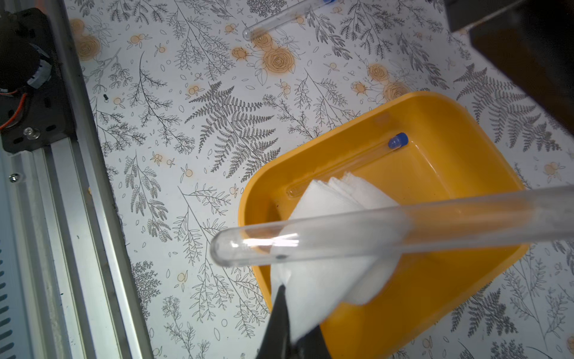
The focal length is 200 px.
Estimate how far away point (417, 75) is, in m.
0.289
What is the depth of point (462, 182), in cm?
22.7
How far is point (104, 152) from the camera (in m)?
0.240
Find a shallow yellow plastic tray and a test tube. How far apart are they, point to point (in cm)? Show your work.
Shallow yellow plastic tray: at (451, 163), depth ~ 22.9 cm
Test tube: at (375, 152), depth ~ 24.8 cm
Difference across the image ~ 8.0 cm
Depth difference = 24.8 - 22.9 = 1.9 cm
Total distance = sqrt(difference across the image**2 + depth difference**2) = sqrt(8.0**2 + 1.9**2) = 8.2 cm
